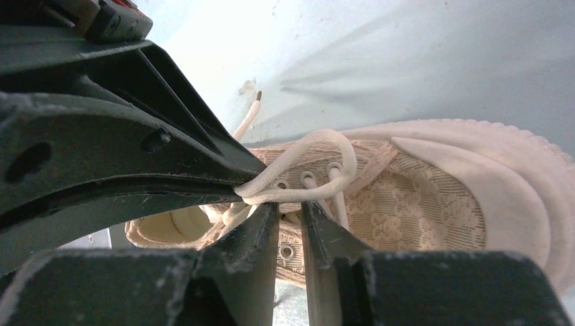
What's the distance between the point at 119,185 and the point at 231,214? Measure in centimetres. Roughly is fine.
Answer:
9 centimetres
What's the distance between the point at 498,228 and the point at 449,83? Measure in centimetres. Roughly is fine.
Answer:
8 centimetres
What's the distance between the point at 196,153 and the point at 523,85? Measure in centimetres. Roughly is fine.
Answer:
15 centimetres
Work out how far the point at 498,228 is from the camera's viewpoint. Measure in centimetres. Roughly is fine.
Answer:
10 centimetres
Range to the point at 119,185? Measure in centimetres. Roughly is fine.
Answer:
8 centimetres
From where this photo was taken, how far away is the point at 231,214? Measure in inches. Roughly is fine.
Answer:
6 inches
